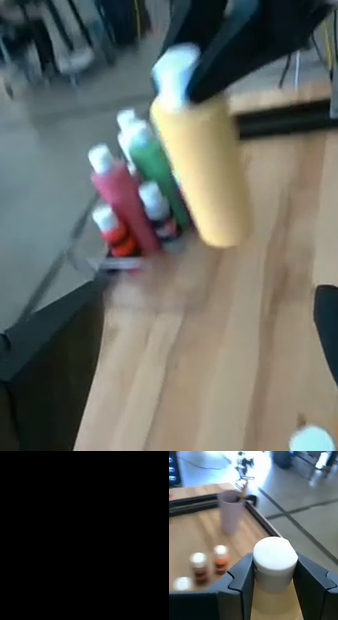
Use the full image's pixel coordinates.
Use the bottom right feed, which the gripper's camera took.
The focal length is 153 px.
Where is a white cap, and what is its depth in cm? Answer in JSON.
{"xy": [274, 560], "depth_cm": 8.8}
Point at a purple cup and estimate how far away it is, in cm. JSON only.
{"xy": [229, 510], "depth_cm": 44.5}
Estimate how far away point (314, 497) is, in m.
2.637
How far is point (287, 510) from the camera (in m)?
2.201
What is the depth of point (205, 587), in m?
0.373
